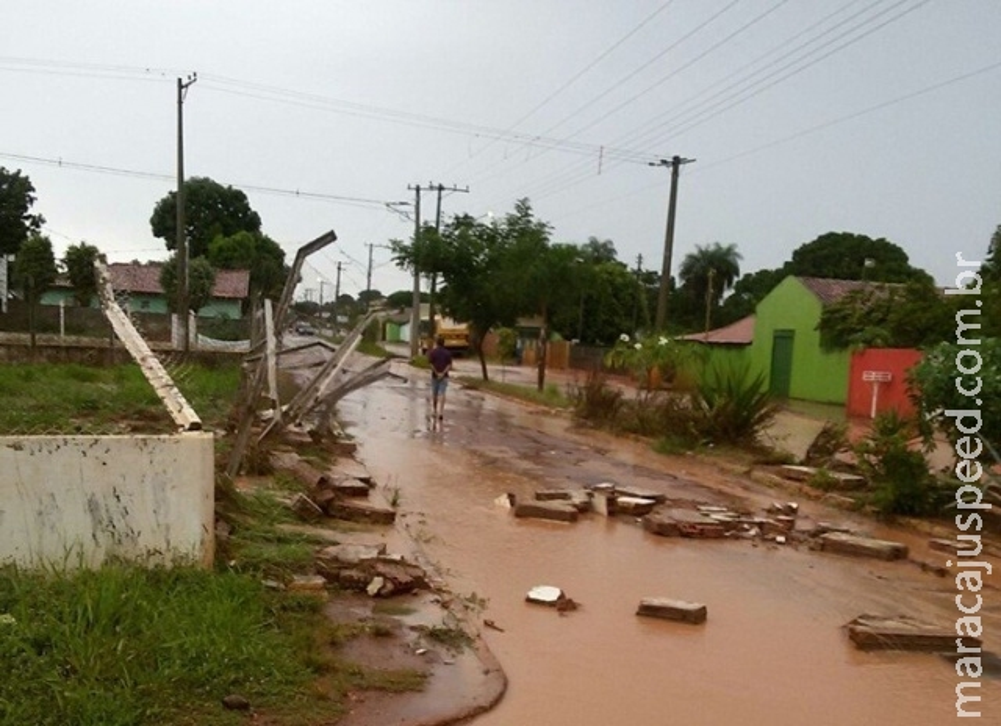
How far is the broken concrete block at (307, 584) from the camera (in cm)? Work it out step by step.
Edge pixels: (290, 581), (326, 584)
Physical span ≈ 23.1 cm
Span in pixels = sqrt((326 - 290)^2 + (584 - 581)^2) = 36 px
Focal length ≈ 910 px
Distance from the camera = focal length * physical span / span in pixels = 910 * 23.1 / 36 = 583.9 cm
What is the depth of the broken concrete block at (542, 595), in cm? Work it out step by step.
Edge pixels: (526, 592), (564, 597)
Physical span ≈ 27.0 cm
Span in pixels = sqrt((564 - 526)^2 + (597 - 592)^2) = 38 px
Distance from the camera = focal length * physical span / span in pixels = 910 * 27.0 / 38 = 646.6 cm
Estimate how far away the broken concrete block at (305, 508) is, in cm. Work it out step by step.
Edge pixels: (293, 497), (322, 517)
Physical span ≈ 31.6 cm
Span in pixels = sqrt((322 - 293)^2 + (517 - 497)^2) = 35 px
Distance from the camera = focal length * physical span / span in pixels = 910 * 31.6 / 35 = 821.6 cm
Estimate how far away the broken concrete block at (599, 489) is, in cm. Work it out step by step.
Edge pixels: (586, 486), (616, 486)
Physical span ≈ 37.8 cm
Span in pixels = 616 - 586 = 30 px
Distance from the camera = focal length * physical span / span in pixels = 910 * 37.8 / 30 = 1146.6 cm
